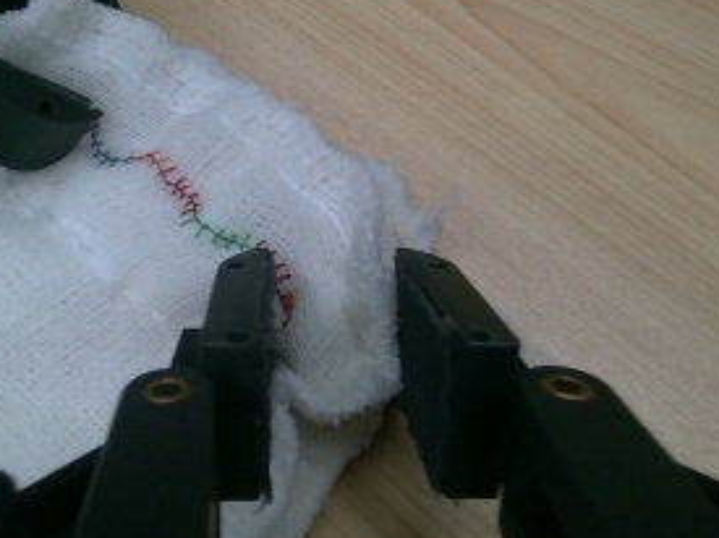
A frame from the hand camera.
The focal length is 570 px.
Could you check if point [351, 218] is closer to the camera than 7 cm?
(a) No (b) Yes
(a)
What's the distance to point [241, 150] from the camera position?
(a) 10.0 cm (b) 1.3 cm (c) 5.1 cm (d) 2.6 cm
(a)
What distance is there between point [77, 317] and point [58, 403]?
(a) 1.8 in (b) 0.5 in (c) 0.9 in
(b)
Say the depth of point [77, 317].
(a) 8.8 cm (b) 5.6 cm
(a)
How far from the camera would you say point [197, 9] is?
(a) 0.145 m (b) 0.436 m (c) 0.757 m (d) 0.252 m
(a)
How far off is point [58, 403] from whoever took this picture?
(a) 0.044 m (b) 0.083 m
(b)
